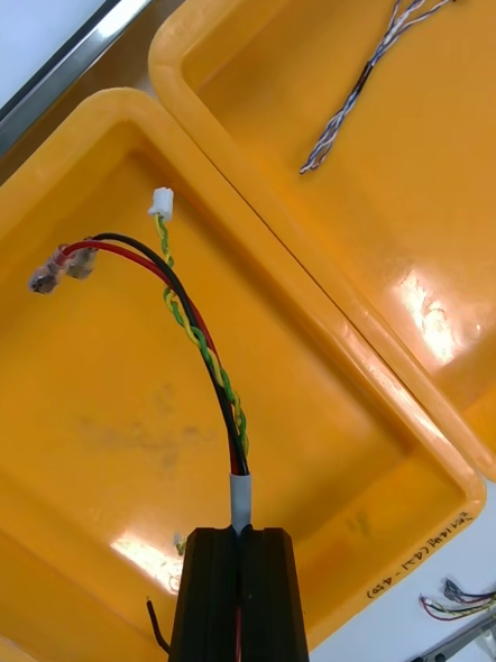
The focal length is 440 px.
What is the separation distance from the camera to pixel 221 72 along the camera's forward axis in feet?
0.86

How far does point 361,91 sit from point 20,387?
11.65 inches

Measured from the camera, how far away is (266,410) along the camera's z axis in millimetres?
327

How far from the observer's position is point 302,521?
357 millimetres

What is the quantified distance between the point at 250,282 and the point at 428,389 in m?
0.13

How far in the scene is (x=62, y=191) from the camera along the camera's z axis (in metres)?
0.23

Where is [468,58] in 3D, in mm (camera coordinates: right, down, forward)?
(141, -174, 280)

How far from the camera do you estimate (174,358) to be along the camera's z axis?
1.006 feet

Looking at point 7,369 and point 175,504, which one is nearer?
point 7,369

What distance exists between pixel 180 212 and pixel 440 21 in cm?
20.1

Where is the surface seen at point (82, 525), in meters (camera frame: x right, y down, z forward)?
(-0.125, 0.147, 0.331)

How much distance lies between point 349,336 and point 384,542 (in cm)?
16.4

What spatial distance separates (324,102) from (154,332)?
0.605ft

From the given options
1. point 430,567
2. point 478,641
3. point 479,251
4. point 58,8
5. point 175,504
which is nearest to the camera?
point 58,8

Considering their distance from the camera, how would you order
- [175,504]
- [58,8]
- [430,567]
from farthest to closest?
[430,567] → [175,504] → [58,8]

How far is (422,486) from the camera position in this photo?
323 mm

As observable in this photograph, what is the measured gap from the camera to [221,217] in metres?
0.22

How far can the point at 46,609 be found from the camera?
0.31m

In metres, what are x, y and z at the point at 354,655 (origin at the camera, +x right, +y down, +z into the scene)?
(0.097, 0.299, 0.407)

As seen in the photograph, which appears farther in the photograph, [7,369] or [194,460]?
[194,460]

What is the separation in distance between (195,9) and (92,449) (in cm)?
27.4

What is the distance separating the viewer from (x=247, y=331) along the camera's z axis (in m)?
0.31

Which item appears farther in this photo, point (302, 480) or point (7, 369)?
point (302, 480)
